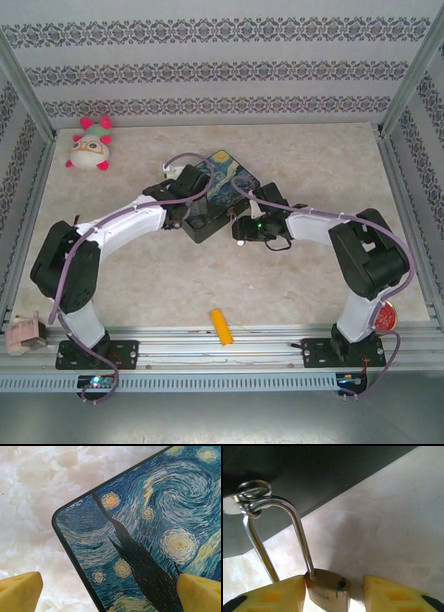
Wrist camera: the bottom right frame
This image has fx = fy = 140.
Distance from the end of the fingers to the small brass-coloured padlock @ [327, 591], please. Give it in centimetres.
1.2 cm
